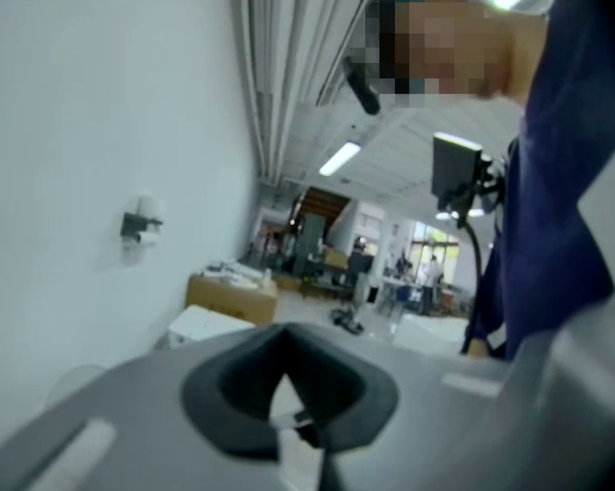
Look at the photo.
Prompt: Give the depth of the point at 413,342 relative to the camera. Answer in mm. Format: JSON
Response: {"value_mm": 1906}

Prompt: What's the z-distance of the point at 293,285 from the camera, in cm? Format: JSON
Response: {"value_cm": 390.8}

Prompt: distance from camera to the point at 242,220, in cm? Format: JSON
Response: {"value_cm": 311.1}

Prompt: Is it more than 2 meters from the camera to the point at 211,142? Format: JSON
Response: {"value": false}

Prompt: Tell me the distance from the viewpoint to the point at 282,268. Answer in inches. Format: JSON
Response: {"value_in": 166.8}

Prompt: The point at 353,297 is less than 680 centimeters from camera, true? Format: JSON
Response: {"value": true}

